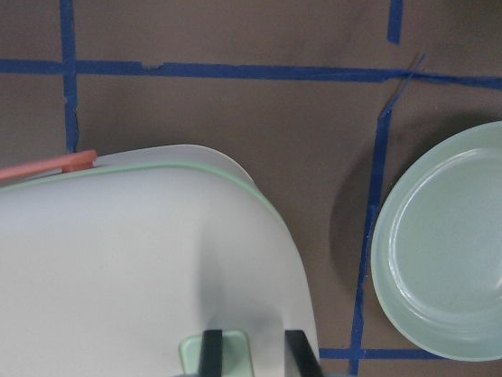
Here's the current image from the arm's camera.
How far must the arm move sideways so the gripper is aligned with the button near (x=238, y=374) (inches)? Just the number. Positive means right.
-0.2

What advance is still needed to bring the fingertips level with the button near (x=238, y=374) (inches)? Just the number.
0.3

